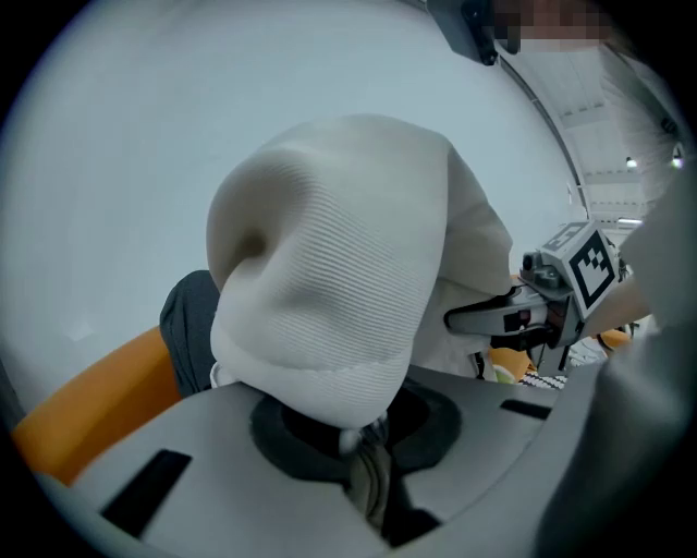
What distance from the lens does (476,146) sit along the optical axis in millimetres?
486

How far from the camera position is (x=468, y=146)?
48.1 cm
